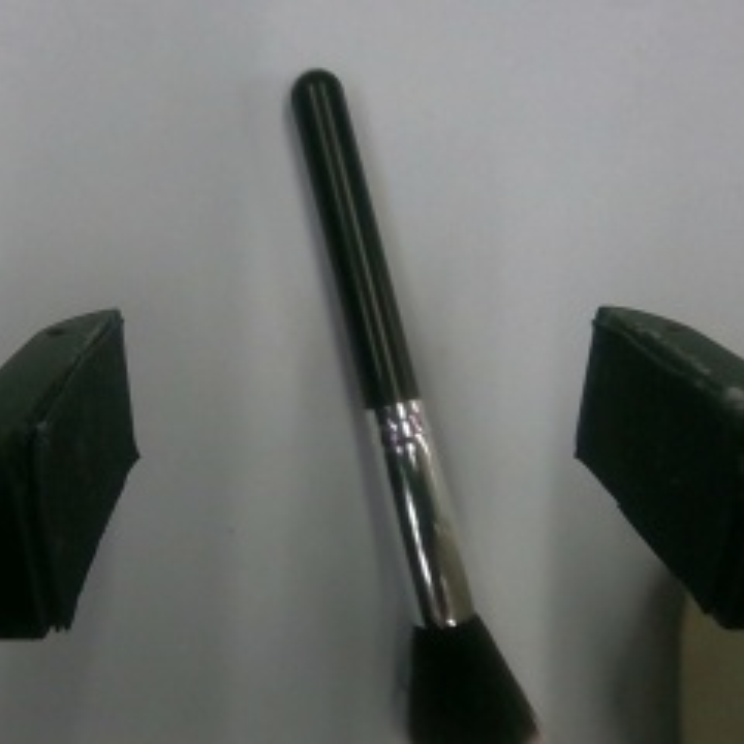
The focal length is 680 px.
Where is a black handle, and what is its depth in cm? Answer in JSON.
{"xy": [336, 165], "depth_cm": 14.4}
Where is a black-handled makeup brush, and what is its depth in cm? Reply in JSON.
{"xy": [472, 708], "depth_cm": 13.2}
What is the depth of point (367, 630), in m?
0.14
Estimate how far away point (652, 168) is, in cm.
15.6
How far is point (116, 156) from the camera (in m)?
0.15
